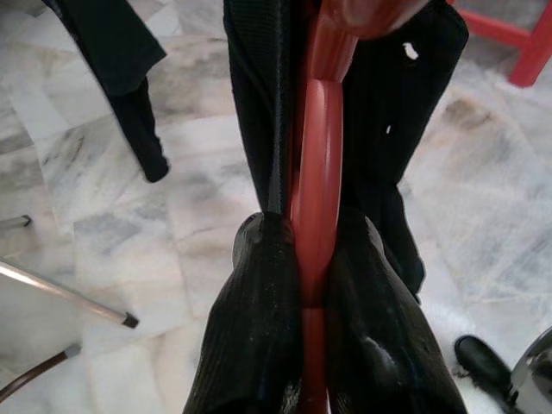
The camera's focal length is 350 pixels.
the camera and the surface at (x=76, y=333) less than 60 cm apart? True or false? false
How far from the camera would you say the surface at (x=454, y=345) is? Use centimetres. 72.2 cm
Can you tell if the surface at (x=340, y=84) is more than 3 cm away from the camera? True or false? true
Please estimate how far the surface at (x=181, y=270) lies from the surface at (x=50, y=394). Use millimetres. 403 mm
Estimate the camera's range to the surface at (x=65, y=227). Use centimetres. 94.5 cm
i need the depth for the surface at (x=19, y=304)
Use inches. 34.8 in
